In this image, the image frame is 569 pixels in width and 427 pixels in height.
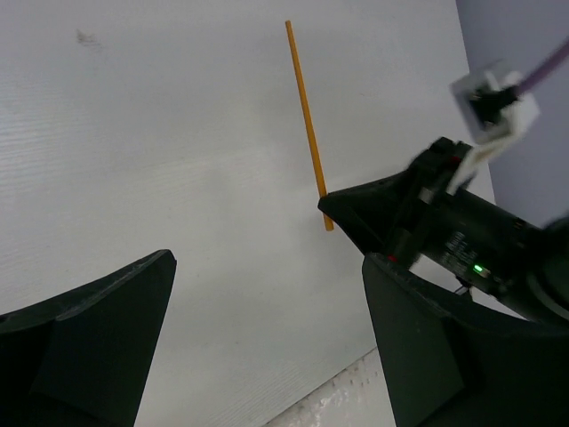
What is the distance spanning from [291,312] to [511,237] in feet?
0.853

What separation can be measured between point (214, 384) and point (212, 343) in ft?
0.143

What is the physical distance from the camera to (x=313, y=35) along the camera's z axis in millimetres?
445

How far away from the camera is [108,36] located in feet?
1.052

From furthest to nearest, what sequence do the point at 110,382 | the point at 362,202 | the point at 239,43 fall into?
the point at 239,43 > the point at 362,202 > the point at 110,382

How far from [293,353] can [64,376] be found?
1.217 feet

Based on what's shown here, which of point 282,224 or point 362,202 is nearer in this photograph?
point 362,202

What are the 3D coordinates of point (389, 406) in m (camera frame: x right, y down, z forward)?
(0.158, 0.272, 0.500)

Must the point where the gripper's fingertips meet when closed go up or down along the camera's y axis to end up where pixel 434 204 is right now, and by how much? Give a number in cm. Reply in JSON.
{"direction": "up", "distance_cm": 2.7}

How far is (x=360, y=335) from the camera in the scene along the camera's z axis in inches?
18.70

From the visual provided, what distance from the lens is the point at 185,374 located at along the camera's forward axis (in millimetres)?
351

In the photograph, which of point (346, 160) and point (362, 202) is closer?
point (362, 202)

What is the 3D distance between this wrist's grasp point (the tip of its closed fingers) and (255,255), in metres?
0.248

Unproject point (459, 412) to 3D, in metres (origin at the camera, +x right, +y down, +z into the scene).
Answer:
(0.038, 0.041, 0.073)

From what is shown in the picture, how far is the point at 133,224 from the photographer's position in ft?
1.079

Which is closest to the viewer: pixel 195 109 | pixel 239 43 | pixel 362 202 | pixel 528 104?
pixel 528 104

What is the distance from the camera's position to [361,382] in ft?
1.550

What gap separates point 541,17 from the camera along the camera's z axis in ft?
1.845

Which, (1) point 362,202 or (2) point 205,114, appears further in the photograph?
(2) point 205,114

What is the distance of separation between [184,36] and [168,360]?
0.331 metres

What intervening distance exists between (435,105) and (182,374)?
542 mm

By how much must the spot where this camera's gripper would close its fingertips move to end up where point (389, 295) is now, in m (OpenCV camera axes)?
(0.042, 0.009, -0.034)

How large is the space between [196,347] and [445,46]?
0.613 meters

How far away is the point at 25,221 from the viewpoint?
28.6 cm

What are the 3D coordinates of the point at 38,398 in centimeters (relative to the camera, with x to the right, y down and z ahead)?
(-4.8, 3.6, 6.9)

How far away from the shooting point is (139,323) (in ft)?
0.376

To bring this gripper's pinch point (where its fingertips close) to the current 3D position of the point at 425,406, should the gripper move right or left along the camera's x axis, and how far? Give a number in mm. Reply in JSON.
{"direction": "right", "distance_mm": 42}
